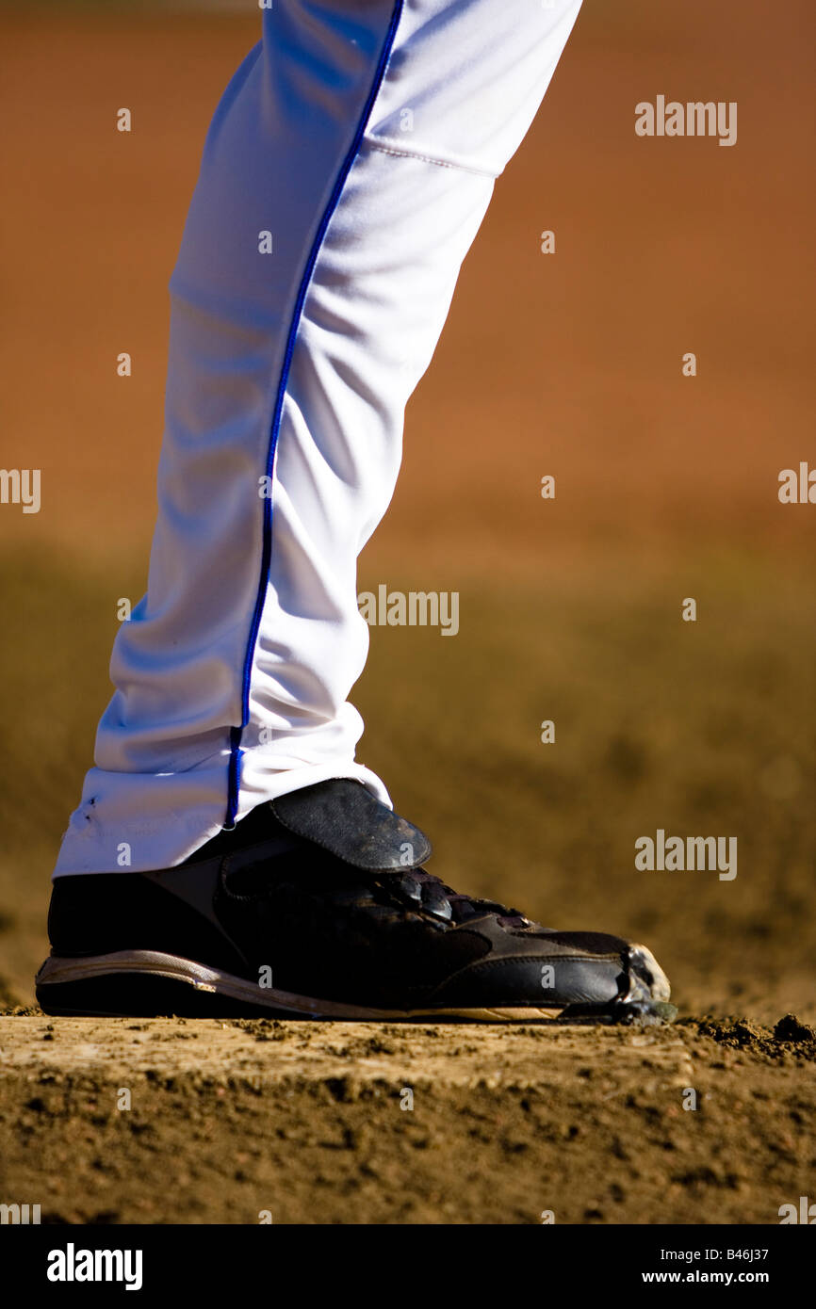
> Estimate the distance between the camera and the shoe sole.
105.1 centimeters.
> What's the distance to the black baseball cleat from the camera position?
103.4 centimeters.
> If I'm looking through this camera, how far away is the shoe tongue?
104.7 centimeters.
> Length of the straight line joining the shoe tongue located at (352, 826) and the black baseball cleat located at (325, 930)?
5.2 centimeters.
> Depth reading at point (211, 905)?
103.2 centimeters.
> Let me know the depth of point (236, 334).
99.9 centimeters.
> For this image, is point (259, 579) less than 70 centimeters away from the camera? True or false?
False.
